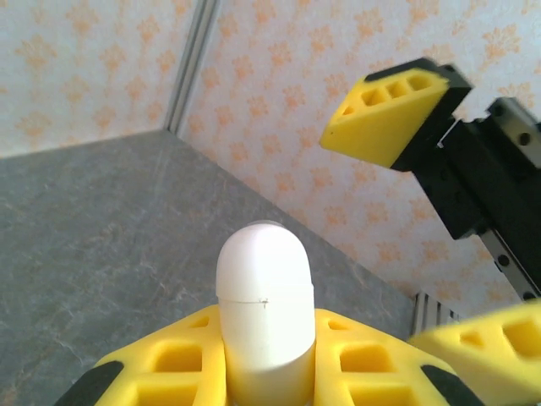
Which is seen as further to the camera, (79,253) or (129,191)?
(129,191)

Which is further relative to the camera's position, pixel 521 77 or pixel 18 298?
pixel 521 77

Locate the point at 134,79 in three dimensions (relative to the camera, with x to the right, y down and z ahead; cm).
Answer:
(-28.1, -26.6, 70.6)

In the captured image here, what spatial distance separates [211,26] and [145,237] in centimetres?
51.4

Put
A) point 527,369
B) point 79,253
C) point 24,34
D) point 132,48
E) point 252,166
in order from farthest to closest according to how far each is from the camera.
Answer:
point 252,166
point 132,48
point 24,34
point 79,253
point 527,369

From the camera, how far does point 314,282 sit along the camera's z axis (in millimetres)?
603

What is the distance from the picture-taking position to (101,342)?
370mm

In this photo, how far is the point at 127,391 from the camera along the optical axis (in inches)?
2.09

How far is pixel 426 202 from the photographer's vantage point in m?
0.666

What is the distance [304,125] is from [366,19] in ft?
0.759

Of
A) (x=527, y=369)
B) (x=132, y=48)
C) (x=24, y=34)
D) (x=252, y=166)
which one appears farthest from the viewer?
(x=252, y=166)

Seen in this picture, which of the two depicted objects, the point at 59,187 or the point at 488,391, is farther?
the point at 59,187

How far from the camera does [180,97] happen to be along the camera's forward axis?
0.829 m

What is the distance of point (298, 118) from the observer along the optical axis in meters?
0.735

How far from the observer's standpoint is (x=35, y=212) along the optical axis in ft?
1.546

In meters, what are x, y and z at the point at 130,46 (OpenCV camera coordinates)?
(-0.267, -0.310, 0.648)

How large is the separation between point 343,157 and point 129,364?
27.32 inches

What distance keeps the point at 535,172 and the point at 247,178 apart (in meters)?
0.717

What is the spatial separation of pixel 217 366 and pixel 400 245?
2.374 ft

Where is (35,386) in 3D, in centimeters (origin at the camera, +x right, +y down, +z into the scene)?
(-21.9, 17.4, 31.3)

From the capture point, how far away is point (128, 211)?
550mm

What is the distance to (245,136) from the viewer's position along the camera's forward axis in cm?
81.0

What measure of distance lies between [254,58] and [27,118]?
45.5 cm
